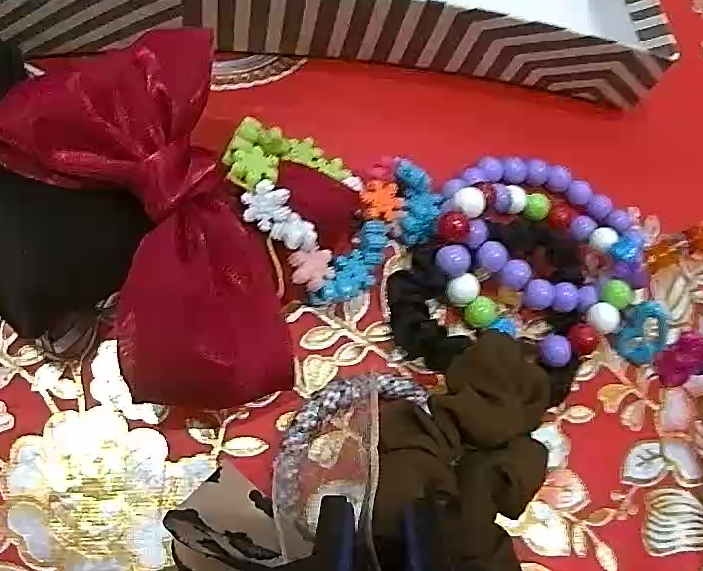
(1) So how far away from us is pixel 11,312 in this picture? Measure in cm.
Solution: 13.7 cm
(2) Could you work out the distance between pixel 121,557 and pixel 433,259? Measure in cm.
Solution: 12.1 cm
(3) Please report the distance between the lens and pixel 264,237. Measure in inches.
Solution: 6.4 in
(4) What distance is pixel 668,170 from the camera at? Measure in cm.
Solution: 23.1 cm
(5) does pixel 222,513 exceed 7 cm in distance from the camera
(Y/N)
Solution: Y
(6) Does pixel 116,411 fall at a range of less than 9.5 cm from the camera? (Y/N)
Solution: N
